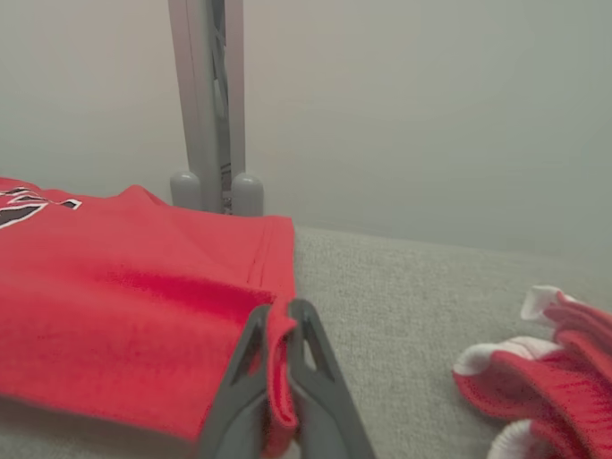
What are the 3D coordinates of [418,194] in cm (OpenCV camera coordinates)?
(13.2, -4.1, 53.8)

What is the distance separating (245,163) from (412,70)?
0.217 m

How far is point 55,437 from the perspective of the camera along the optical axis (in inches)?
5.64

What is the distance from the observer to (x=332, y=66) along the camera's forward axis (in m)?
0.462

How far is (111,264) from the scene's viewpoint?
16.4cm

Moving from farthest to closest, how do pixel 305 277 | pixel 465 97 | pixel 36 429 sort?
pixel 465 97 → pixel 305 277 → pixel 36 429

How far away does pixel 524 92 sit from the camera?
17.82 inches

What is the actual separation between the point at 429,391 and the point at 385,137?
36.0 cm

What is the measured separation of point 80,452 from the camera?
0.141 metres

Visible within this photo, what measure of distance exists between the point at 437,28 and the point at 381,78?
0.068 metres

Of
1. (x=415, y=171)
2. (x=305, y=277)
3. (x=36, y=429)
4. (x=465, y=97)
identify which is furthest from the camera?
(x=415, y=171)

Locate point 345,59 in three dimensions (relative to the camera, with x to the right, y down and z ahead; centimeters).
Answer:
(3.9, -17.1, 45.5)

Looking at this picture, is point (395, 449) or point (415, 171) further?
point (415, 171)

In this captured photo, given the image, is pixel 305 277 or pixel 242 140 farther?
pixel 242 140

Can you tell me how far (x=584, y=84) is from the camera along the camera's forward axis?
44.1cm

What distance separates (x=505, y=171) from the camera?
1.656ft

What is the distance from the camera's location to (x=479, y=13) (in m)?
0.416

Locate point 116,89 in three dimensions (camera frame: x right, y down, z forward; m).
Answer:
(-0.214, -0.158, 0.489)

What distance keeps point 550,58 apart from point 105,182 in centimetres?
52.0

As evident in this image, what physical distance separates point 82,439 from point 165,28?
16.46 inches

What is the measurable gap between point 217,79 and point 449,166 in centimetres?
27.5

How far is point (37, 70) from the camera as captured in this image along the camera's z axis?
481 millimetres

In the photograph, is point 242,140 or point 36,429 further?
point 242,140
